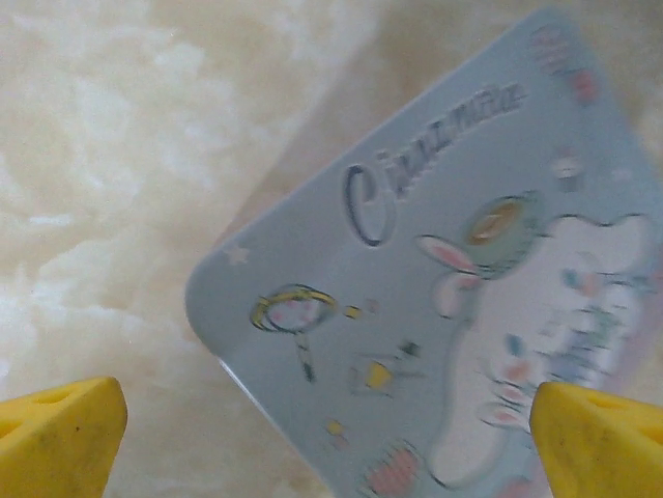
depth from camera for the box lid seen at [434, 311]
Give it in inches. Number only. 4.8
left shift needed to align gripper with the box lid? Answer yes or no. no
